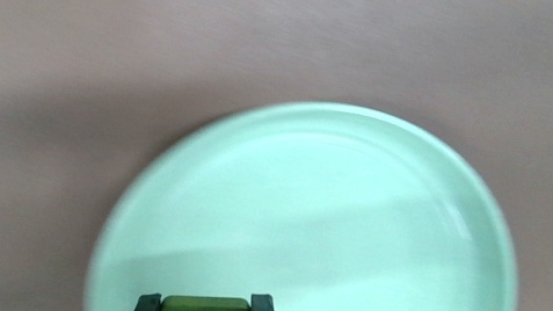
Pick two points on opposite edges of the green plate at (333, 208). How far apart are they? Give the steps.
Actual size ≈ 18.6 cm
Opposite edges: (119, 204), (516, 280)
Size in the image = √((516 - 119)² + (280 - 204)²) = 404 px
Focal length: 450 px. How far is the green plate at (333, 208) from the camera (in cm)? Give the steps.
Distance = focal length · actual size / size in the image = 450 · 18.6 / 404 = 20.7 cm
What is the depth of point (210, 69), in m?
0.207
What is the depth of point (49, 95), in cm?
20.6
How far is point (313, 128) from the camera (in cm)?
20.4
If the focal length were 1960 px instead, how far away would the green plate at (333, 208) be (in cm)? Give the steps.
Distance = focal length · actual size / size in the image = 1960 · 18.6 / 404 = 90.2 cm
